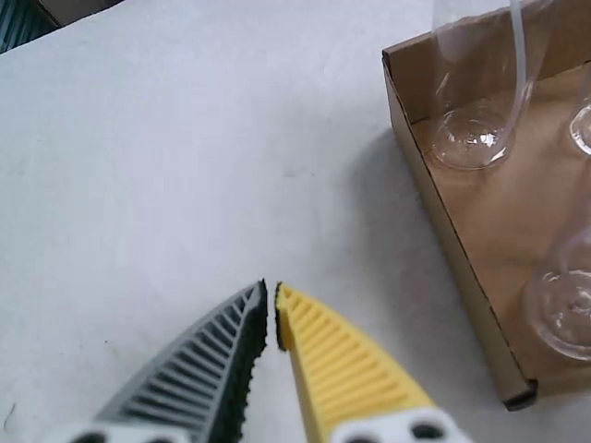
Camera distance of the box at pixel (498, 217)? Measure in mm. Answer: 194 millimetres.
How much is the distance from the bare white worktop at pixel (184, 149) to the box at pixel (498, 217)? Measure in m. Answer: 0.169 metres.
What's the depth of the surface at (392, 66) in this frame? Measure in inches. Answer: 7.1 inches.
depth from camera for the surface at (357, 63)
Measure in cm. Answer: 24.2 centimetres.
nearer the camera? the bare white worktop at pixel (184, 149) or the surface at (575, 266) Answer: The surface at (575, 266).
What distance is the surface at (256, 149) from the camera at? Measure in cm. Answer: 23.3 centimetres.
